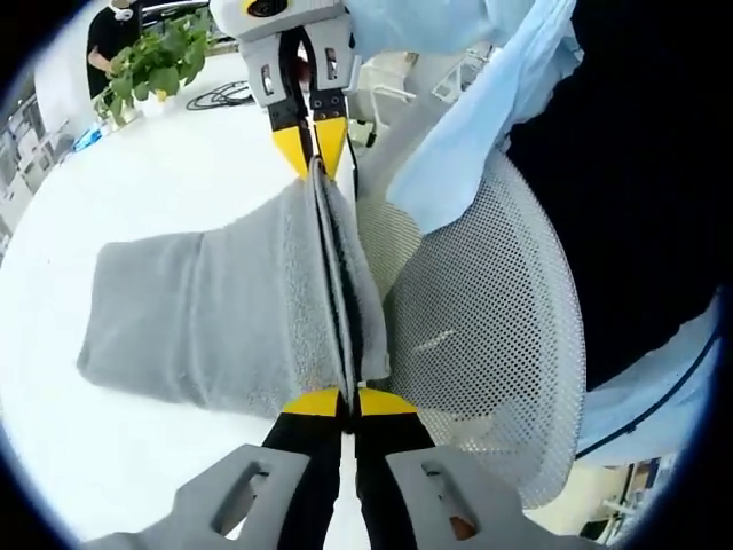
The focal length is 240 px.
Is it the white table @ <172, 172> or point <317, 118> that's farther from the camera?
The white table @ <172, 172>
